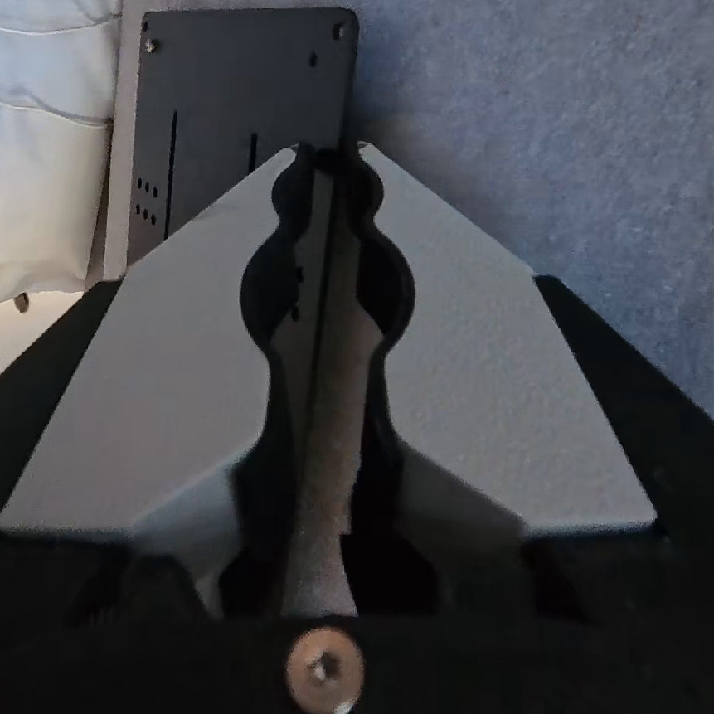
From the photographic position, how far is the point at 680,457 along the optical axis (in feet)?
0.248

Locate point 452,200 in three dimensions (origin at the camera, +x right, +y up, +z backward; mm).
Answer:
(19, 32, -128)

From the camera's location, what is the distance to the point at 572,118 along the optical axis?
10.5 cm

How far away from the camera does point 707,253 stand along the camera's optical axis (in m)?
0.093

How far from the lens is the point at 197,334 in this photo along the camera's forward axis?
0.087 m

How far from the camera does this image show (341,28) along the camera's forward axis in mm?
136

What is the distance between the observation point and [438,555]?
79mm

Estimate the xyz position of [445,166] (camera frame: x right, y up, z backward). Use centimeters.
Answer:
(1.8, 3.9, -12.8)

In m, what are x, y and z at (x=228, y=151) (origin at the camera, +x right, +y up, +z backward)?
(-0.037, 0.061, -0.182)

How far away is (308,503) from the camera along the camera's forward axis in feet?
0.610

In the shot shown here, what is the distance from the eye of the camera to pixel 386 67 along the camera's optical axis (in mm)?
136

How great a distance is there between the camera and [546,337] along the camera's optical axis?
3.46 inches
